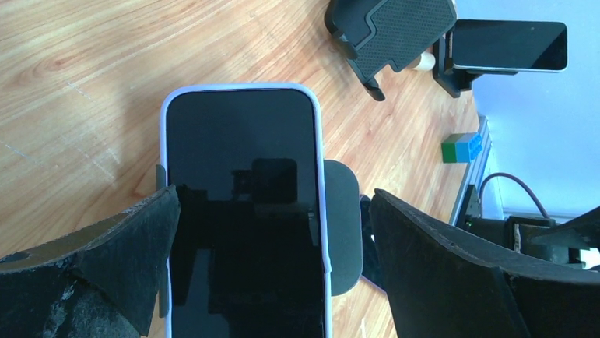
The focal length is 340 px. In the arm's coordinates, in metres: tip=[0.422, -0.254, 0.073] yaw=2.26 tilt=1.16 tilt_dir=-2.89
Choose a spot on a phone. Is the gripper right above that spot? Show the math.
Phone: at (241, 139)
Spot straight below the gripper: (273, 193)
Error right in the image: about -0.012 m
Error up in the image: about 0.024 m
Image right, in the arm's axes = (cos(yaw), sin(yaw)) = (cos(2.26), sin(2.26)) = (-0.636, 0.772)
Image up, in the arm's axes = (-sin(yaw), cos(yaw)) = (-0.772, -0.636)
Move = error right * image right + error up * image up = -0.012 * (-0.636, 0.772) + 0.024 * (-0.772, -0.636) = (-0.011, -0.025) m
Goal = tip + move = (0.422, -0.254) + (-0.011, -0.025) = (0.411, -0.279) m
Distance to move = sqrt((-0.011)^2 + (-0.025)^2) = 0.027 m
Lined up (within 0.02 m)? 0.027 >= 0.02, so no
